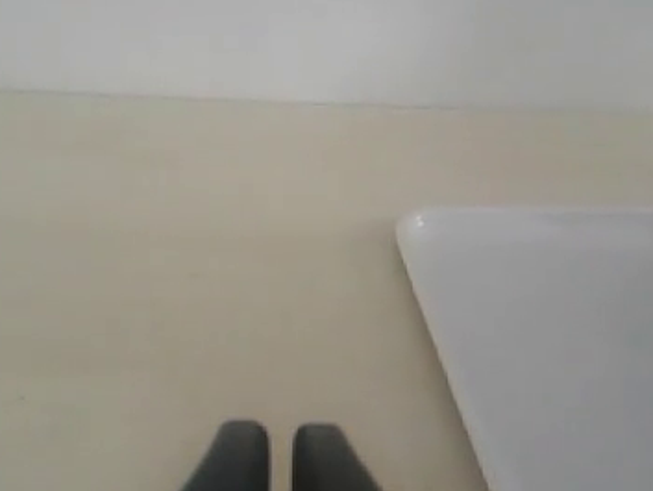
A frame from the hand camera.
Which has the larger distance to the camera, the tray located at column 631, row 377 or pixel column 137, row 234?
I think pixel column 137, row 234.
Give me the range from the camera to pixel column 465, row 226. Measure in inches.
20.9 inches, roughly.
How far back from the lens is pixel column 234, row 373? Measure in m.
Maybe 0.405 meters.
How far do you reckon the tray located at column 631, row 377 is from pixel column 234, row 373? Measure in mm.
Around 186 millimeters.
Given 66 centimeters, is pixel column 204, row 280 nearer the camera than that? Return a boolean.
True
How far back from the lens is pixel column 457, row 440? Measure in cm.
Roughly 38.3 centimeters from the viewpoint.
